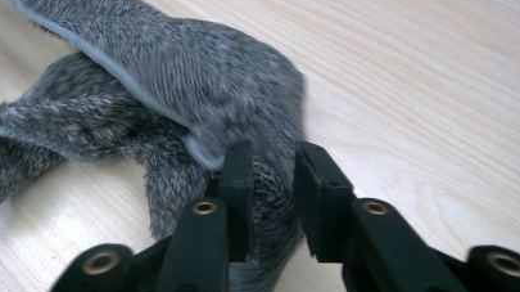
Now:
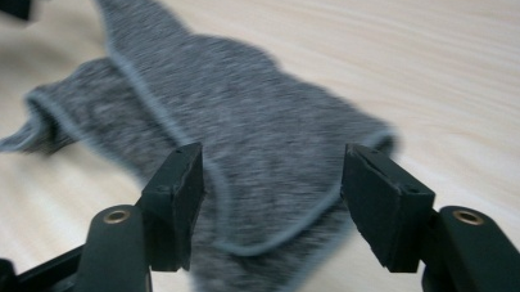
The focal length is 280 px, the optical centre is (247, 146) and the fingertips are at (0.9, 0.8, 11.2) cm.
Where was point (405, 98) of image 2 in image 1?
[402, 145]
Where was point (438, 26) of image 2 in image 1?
[445, 55]
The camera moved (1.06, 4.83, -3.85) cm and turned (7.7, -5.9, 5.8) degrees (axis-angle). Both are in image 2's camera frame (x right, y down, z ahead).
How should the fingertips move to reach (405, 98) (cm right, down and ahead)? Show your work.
In image 1: (402, 145)
Lens distortion: small
Without the rotation = (402, 145) rotated by (-7.7, 5.9, -5.8) degrees = (444, 166)
Parallax in y = 166 − 98 = 68 px
Pixels from centre = 166 − 146 = 20 px
Depth = (focal length × move down − pixels from centre × move ahead) / parallax = (280 × 4.83 − 20 × (-3.85)) / 68 = (1352.4 − (-77)) / 68 = 1429.4 / 68 = 21.0 cm
Right of the camera = (x − centre x) × depth / focal length = (405 − 247) × 21.0 / 280 = 11.8 cm
Down from the camera = (y − centre y) × depth / focal length = (98 − 146) × 21.0 / 280 = -3.6 cm
Offset = (right, down, depth) − fingertips = (11.8, -3.6, 21.0) − (0.9, 0.8, 11.2) = (10.9, -4.4, 9.8) cm
Is that point where the fingertips would close? no
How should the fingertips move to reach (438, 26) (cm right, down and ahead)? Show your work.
In image 1: (445, 55)
Lens distortion: small
Without the rotation = (445, 55) rotated by (-7.7, 5.9, -5.8) degrees = (473, 68)
Parallax in y = 68 − 26 = 42 px
Pixels from centre = 68 − 146 = -78 px
Depth = (focal length × move down − pixels from centre × move ahead) / parallax = (280 × 4.83 − (-78) × (-3.85)) / 42 = (1352.4 − 300.3) / 42 = 1052.1 / 42 = 25.0 cm
Right of the camera ≈ 17.2 cm
Down from the camera ≈ -10.8 cm
Offset = (right, down, depth) − fingertips = (17.2, -10.8, 25.0) − (0.9, 0.8, 11.2) = (16.3, -11.6, 13.8) cm
Is that point where the fingertips would close? no
